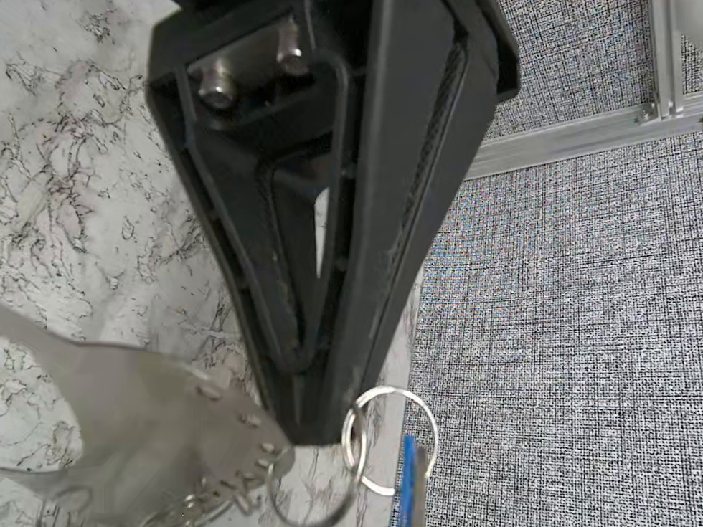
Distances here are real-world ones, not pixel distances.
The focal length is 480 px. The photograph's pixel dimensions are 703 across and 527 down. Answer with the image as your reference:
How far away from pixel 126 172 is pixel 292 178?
0.32 m

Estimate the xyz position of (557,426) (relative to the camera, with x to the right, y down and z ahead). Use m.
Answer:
(0.277, 0.205, 0.603)

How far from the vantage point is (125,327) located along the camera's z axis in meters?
0.38

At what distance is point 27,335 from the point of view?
323 millimetres

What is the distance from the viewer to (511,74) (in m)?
0.14

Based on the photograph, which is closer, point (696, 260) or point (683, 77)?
point (696, 260)

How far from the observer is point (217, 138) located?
109 millimetres

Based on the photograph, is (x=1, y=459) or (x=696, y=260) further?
(x=696, y=260)

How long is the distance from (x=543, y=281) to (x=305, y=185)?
65.6cm

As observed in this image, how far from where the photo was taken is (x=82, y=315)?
1.175 ft

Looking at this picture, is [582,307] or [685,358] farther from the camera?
[582,307]

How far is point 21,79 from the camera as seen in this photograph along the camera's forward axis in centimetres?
34.8

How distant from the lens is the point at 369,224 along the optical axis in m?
0.09

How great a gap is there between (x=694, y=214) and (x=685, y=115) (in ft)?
0.49

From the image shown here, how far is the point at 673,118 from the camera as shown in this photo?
0.67 meters

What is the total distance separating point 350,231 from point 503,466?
0.63m

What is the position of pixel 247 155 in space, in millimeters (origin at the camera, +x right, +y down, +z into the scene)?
(-22, -22, 114)
